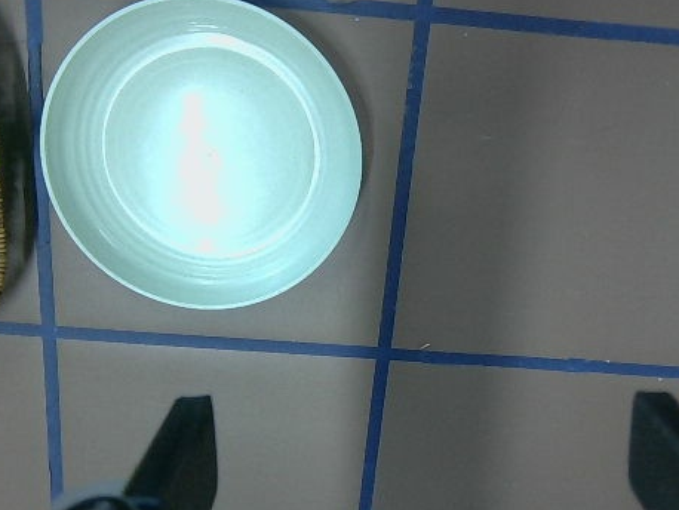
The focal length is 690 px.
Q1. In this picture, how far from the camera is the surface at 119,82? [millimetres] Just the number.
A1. 429

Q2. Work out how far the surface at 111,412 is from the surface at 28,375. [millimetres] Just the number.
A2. 64

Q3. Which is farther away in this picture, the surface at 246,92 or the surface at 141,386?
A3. surface at 141,386

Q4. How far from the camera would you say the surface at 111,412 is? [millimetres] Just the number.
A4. 521

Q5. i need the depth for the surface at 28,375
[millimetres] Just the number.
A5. 511

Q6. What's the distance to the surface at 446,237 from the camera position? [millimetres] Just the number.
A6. 473

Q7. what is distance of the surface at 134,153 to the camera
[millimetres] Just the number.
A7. 446

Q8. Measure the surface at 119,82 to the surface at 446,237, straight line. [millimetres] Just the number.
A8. 233

